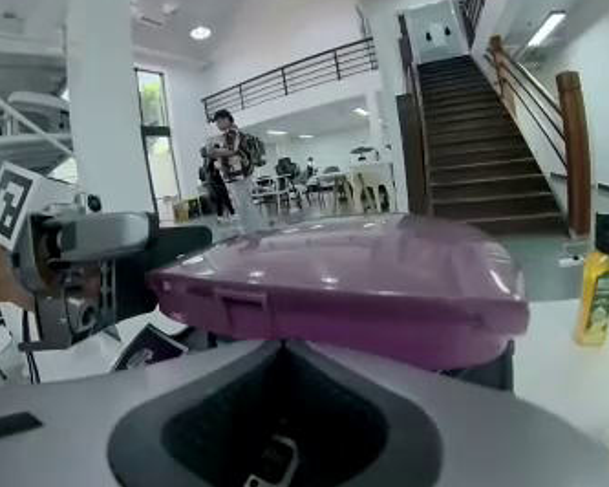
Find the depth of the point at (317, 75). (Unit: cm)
Around 602 centimeters.
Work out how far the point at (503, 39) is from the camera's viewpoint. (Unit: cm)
Around 301 centimeters.
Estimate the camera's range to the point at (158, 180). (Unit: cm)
Around 688 centimeters.
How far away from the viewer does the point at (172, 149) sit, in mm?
Around 7044 millimeters.
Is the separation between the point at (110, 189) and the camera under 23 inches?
No.
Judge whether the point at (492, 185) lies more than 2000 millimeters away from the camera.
Yes.
